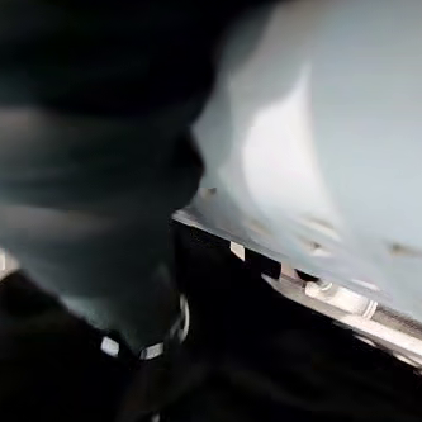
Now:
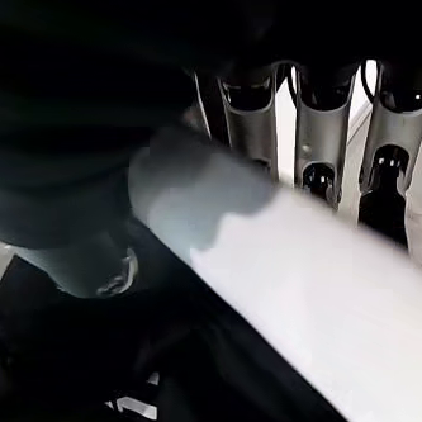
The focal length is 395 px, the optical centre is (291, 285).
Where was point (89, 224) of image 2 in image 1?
on the gripper
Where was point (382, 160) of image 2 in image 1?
moved
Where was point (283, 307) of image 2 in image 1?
moved
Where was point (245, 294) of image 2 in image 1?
moved
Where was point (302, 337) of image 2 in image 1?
moved
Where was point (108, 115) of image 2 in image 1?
on the gripper
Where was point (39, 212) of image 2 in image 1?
on the gripper
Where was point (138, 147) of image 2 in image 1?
on the gripper
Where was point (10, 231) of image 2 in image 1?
on the gripper
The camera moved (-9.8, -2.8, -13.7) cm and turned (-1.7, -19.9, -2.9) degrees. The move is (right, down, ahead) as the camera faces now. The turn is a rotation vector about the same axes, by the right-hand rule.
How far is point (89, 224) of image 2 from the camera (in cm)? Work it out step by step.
Same point in image 1: it moves with the camera, so can't triangulate
Depth ≈ 8.5 cm
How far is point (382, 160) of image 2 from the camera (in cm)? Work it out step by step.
Same point in image 1: it moved, so can't triangulate
Depth ≈ 12.2 cm
